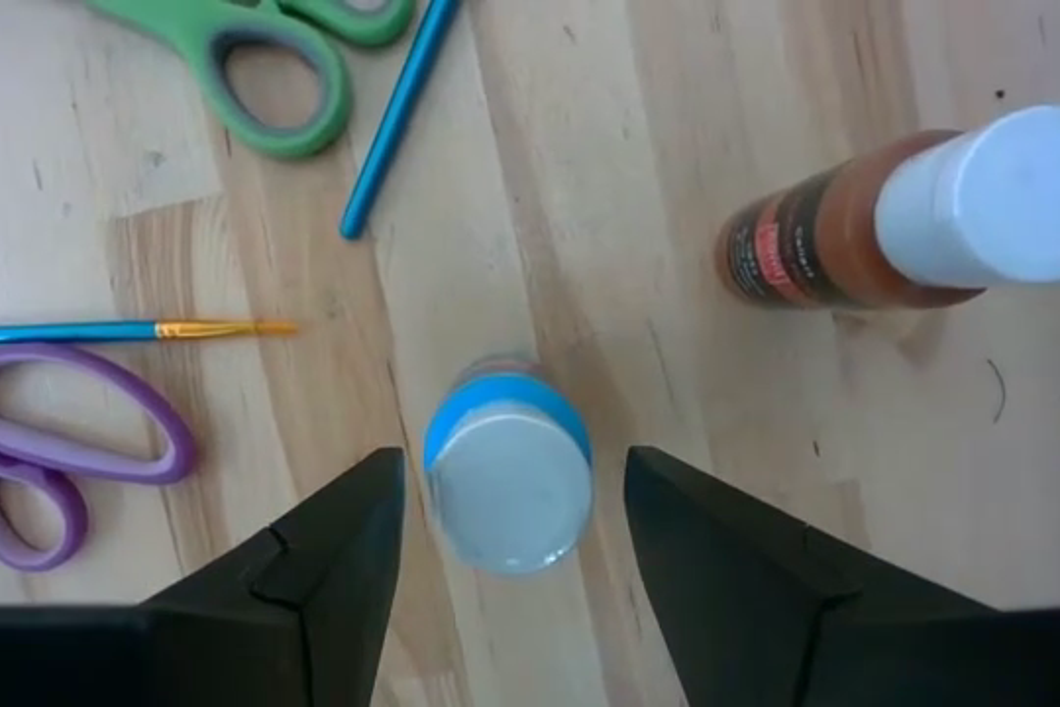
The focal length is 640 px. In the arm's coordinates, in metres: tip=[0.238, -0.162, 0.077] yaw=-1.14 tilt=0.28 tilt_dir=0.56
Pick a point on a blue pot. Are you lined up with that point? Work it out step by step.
Blue pot: pixel (507, 466)
Spot straight below the gripper: (519, 470)
Gap right in the picture ≈ -0.002 m
Gap up in the picture ≈ 0.002 m
Picture right, in the arm's axes = (cos(yaw), sin(yaw)) = (cos(-1.14), sin(-1.14)) = (0.418, -0.909)
Picture up, in the arm's axes = (-sin(yaw), cos(yaw)) = (0.909, 0.418)
Move = gap right · picture right + gap up · picture up = -0.002 · (0.418, -0.909) + 0.002 · (0.909, 0.418) = (0.001, 0.003) m
Target = tip + move = (0.238, -0.162) + (0.001, 0.003) = (0.239, -0.159) m
Length of the move = √(0.001² + 0.003²) = 0.003 m
Lined up (within 0.02 m)? 0.003 < 0.02, so yes
